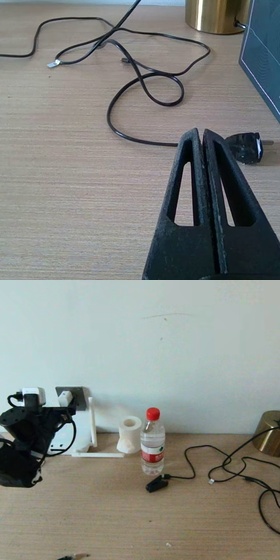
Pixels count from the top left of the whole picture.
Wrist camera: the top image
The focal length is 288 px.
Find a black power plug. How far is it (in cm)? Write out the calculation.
Pixel: (247, 148)
Opposite edges: (247, 133), (254, 163)
Size in the image = sqrt((254 - 247)^2 + (163 - 133)^2) = 31 px
Physical size ≈ 3.0 cm
Distance from the camera = focal length * physical size / size in the image = 288 * 3.0 / 31 = 27.9 cm
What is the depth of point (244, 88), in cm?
35.7
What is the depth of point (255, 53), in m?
0.349
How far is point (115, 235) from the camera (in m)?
0.226
